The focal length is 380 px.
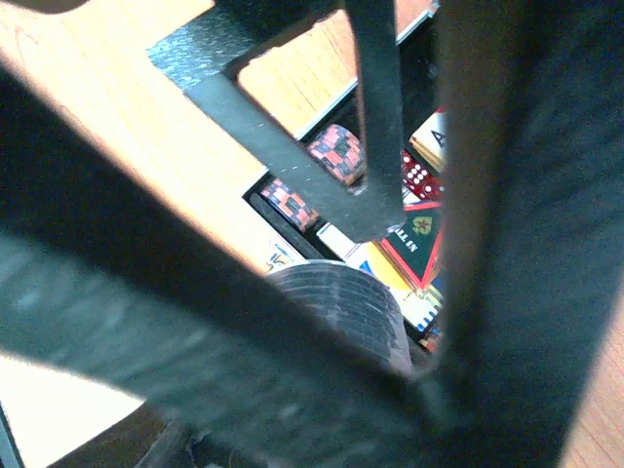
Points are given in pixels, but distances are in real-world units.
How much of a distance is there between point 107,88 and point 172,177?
0.10m

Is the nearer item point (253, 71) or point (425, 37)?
point (425, 37)

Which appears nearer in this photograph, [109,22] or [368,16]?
[368,16]

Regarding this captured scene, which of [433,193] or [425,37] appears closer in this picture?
[433,193]

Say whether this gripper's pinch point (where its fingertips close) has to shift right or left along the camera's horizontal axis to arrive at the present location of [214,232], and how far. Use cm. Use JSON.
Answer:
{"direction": "left", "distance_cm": 7.2}

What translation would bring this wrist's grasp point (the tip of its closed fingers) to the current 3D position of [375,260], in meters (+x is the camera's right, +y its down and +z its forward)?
(0.039, -0.014, 0.147)

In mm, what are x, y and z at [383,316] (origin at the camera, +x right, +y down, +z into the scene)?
(14, 17, 76)

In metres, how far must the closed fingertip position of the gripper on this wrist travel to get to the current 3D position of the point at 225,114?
0.07

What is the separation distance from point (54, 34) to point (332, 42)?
0.23 metres

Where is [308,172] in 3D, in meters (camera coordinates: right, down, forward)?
(-0.001, -0.016, 0.101)

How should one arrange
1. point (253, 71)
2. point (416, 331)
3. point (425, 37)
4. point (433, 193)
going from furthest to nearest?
point (253, 71) > point (425, 37) > point (433, 193) > point (416, 331)

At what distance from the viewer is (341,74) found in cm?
30.8

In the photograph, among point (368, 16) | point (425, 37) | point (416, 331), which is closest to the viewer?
point (368, 16)

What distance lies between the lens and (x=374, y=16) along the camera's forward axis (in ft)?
0.30

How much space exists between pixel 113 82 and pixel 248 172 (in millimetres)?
136

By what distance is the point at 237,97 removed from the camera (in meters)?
0.10

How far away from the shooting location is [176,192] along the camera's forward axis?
0.28 metres

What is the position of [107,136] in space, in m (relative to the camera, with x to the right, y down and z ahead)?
(-0.159, -0.074, 0.294)

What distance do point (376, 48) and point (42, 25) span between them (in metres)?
0.35

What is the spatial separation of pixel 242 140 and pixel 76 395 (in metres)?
0.25

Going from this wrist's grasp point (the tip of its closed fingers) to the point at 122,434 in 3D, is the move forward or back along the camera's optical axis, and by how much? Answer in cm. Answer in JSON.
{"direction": "back", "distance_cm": 4.0}

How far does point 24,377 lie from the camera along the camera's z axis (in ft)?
0.84

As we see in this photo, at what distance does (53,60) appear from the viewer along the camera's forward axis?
1.013 ft

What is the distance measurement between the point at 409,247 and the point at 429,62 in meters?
0.16

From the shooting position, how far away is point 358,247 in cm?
24.7

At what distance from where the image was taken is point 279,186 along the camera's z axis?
0.805 feet

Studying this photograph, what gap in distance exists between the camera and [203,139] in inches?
11.61
